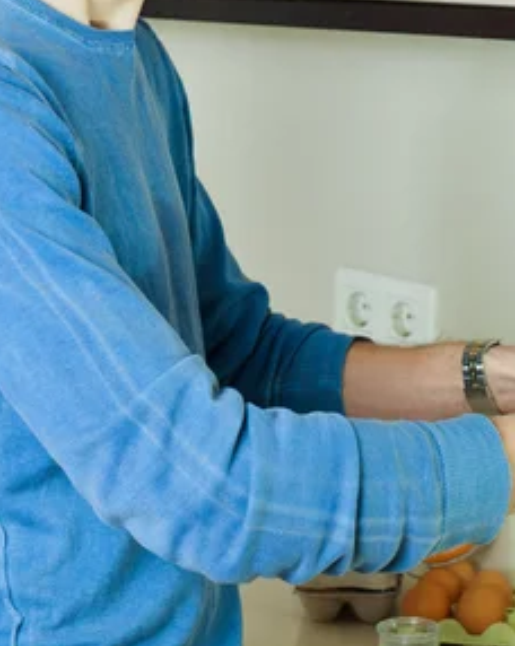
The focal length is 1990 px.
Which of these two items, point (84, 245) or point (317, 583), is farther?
point (317, 583)

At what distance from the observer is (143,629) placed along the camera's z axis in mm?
1455

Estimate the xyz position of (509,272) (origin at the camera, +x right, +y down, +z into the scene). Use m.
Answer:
(0.28, -0.06, 2.17)

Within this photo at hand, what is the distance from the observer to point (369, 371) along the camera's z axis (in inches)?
69.6

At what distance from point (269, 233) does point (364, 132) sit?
0.21 metres

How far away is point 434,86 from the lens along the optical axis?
7.28 ft

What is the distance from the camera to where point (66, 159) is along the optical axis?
1322mm

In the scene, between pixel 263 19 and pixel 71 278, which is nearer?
pixel 71 278

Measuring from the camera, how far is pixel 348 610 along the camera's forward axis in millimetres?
2023

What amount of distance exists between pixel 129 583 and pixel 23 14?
41 centimetres

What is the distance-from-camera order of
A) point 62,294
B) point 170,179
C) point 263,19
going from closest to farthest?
1. point 62,294
2. point 170,179
3. point 263,19

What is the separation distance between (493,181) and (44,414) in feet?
3.31

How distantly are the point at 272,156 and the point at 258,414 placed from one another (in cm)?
117

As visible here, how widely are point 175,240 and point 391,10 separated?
38 cm

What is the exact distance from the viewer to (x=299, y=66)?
238 centimetres

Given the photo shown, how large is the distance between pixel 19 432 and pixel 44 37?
285 mm

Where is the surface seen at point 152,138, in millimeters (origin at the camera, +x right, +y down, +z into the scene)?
(-81, -143, 1544)

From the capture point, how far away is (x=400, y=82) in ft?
7.42

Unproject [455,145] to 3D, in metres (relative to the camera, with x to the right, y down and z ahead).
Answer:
(0.22, -0.20, 2.21)

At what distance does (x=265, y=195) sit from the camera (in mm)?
2452

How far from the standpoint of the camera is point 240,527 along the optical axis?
4.18 ft

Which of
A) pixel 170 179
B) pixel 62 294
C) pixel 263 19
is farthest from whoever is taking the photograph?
pixel 263 19
